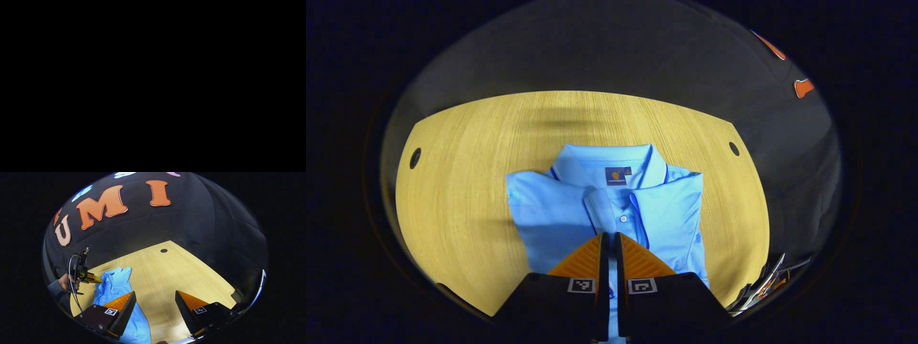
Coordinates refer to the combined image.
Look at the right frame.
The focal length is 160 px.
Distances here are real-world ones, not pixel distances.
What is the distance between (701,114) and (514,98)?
1.503 feet

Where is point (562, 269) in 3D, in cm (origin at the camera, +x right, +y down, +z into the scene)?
(-3.2, 6.9, 7.9)

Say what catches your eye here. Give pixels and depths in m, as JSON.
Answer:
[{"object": "shirt", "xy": [602, 209], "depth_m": 0.161}, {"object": "small dark neck label", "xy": [615, 175], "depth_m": 0.192}]

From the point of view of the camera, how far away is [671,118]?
0.940ft

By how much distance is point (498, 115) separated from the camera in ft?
0.62

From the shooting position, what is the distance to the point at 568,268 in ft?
0.27

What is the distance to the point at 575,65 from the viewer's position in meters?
0.19

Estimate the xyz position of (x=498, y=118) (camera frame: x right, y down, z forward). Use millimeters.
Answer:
(-190, -109, 188)

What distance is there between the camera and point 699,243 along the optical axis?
0.19 metres

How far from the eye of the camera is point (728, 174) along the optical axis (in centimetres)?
27.7

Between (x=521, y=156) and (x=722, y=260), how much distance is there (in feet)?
1.30

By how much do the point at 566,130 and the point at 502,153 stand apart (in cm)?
10.3

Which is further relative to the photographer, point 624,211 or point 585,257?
point 624,211

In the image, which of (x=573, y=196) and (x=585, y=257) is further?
(x=573, y=196)

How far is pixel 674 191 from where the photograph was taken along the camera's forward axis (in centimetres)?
19.8

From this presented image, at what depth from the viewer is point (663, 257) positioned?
0.16 metres

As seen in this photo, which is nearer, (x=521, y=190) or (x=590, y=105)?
(x=521, y=190)

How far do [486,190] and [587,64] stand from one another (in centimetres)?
26.8
